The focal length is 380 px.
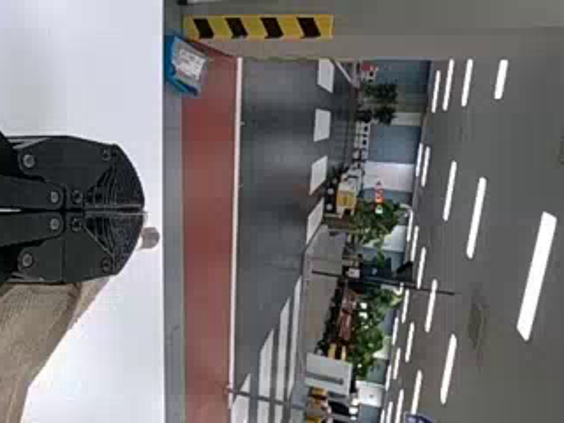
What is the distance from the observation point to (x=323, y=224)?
8804mm

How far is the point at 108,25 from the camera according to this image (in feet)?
1.251

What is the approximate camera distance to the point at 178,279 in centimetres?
233.1

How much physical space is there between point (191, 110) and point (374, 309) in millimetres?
12091

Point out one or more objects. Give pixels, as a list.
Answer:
- towel (7, 339)

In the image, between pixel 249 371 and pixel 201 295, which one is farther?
pixel 249 371

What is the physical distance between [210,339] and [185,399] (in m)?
0.475

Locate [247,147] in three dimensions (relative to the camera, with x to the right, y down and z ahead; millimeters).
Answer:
(-303, -564, 3343)

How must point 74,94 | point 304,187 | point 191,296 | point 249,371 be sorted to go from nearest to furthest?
1. point 74,94
2. point 191,296
3. point 249,371
4. point 304,187

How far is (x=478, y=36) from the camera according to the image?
1.776 m

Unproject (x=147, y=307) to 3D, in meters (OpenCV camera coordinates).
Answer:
(-0.184, 0.131, 0.515)

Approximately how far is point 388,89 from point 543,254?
39.622 feet

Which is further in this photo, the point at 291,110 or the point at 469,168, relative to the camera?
the point at 469,168

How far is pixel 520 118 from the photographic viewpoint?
15.080ft

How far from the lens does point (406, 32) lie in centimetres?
178.4

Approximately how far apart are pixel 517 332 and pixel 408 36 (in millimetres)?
3545

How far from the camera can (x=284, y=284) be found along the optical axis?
5.573 metres

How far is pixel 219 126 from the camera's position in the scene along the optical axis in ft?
8.825
